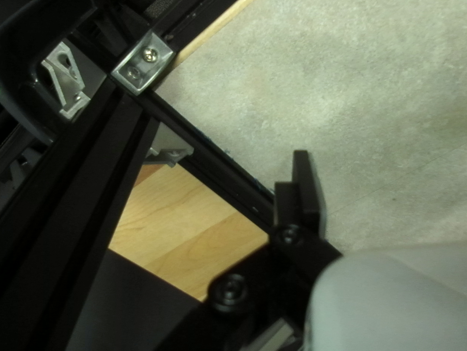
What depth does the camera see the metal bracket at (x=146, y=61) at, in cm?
23.1cm.
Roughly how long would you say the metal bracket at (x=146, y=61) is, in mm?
I make the metal bracket at (x=146, y=61) about 34mm.
